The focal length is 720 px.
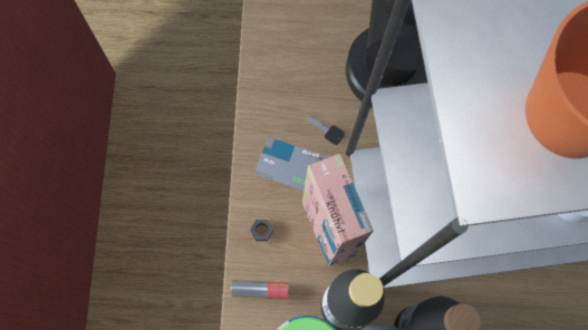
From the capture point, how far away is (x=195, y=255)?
1589mm

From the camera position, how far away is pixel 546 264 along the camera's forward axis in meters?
0.91

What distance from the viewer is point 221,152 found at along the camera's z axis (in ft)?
5.42

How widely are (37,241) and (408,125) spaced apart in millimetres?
752

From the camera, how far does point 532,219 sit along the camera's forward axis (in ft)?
2.29

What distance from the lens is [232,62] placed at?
171.0cm

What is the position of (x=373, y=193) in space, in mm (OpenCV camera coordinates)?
(102, 37, 931)

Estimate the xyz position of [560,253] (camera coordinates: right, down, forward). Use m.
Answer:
(0.337, 0.112, 0.916)

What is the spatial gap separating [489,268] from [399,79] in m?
0.26

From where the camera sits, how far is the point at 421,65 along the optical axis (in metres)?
0.83

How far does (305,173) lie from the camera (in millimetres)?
944

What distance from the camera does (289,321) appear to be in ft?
2.63

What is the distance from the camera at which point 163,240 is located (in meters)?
1.60

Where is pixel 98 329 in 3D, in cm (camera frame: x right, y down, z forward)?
(-41.9, 35.3, 154.3)
